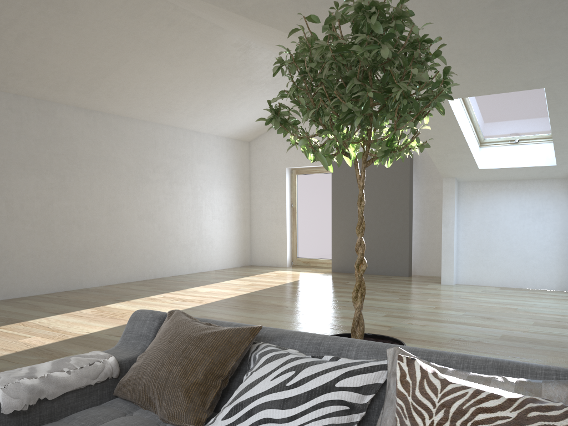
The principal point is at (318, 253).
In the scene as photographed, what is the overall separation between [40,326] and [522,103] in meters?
6.18

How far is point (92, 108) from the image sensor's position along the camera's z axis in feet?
25.0

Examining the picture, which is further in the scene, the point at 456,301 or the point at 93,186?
the point at 93,186

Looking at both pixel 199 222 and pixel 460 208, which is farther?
pixel 199 222

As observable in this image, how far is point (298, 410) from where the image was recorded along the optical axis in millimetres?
1417

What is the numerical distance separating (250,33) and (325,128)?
4958 millimetres

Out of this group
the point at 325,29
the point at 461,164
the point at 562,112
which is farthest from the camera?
the point at 461,164

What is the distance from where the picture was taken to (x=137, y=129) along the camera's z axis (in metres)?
8.40

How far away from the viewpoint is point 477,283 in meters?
7.88

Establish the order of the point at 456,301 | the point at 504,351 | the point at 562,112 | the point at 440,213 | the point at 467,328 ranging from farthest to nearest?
the point at 440,213
the point at 456,301
the point at 562,112
the point at 467,328
the point at 504,351

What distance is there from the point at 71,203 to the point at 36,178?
0.62 m

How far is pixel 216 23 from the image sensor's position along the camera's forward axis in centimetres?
646

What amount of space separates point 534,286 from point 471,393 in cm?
694

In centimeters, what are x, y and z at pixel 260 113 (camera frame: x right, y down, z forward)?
(-114, -279, 977)

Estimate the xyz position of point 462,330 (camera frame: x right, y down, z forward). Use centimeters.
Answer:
(141, 75, 480)

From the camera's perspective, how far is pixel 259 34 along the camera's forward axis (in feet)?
19.9

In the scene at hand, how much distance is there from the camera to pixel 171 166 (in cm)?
909

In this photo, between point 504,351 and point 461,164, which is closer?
point 504,351

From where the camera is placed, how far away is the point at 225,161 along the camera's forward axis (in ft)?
34.0

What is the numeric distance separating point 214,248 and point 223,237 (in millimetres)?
352

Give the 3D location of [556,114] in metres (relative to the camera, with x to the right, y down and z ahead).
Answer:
(2.77, -1.62, 5.72)

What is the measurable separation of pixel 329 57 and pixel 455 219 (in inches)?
254

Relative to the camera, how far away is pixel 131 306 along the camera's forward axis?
6118mm
